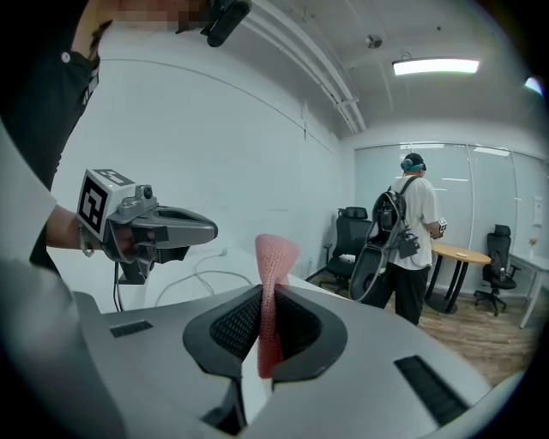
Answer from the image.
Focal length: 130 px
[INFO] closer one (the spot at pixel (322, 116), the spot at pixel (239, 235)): The spot at pixel (239, 235)
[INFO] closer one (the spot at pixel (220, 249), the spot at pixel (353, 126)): The spot at pixel (220, 249)
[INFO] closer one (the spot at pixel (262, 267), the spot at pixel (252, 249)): The spot at pixel (262, 267)
